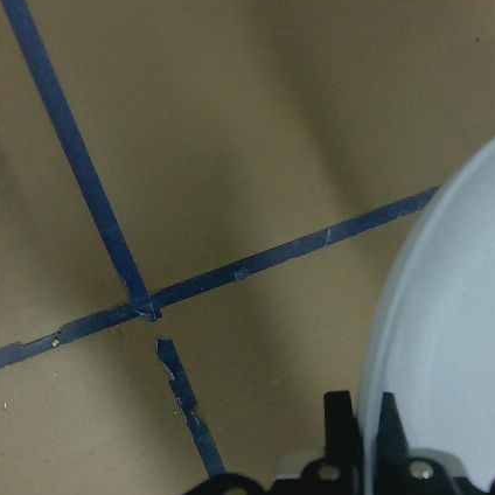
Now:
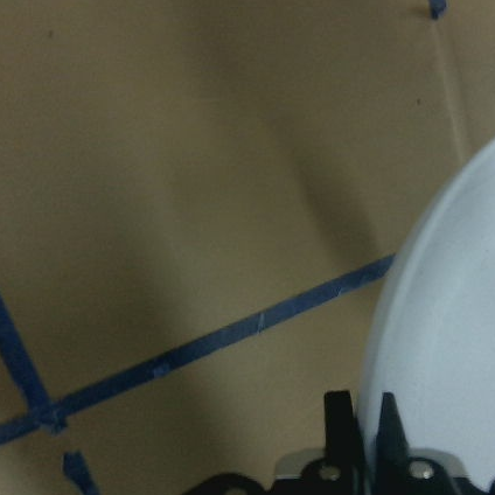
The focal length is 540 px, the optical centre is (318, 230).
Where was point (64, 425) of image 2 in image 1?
[159, 315]
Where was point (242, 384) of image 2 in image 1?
[309, 292]
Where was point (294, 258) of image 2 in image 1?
[359, 181]
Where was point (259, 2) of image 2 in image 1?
out of view
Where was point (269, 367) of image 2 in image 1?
[333, 278]
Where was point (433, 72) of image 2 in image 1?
[492, 13]
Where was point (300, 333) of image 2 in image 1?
[362, 249]
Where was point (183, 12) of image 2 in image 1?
out of view
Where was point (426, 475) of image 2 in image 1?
on the gripper
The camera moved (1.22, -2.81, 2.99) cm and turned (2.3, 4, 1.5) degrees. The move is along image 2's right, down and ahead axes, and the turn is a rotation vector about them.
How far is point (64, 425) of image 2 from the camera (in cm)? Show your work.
In image 1: (159, 315)
Lens distortion: small
Corrected for the turn = (159, 315) rotated by (-2.3, -4, -1.5) degrees = (118, 344)
Parallax in y = 344 - 425 = -81 px
Pixels from centre = 344 - 230 = 114 px
Depth = (focal length * move down - pixels from centre * move ahead) / parallax = (540 * (-2.81) - 114 * 2.99) / (-81) = (-1517.4 - 340.86) / (-81) = -1858.26 / (-81) = 22.9 cm
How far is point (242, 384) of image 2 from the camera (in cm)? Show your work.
In image 1: (309, 292)
Lens distortion: small
Corrected for the turn = (309, 292) rotated by (-2.3, -4, -1.5) degrees = (273, 315)
Parallax in y = 315 - 384 = -69 px
Pixels from centre = 315 - 230 = 85 px
Depth = (focal length * move down - pixels from centre * move ahead) / parallax = (540 * (-2.81) - 85 * 2.99) / (-69) = (-1517.4 - 254.15) / (-69) = -1771.55 / (-69) = 25.7 cm
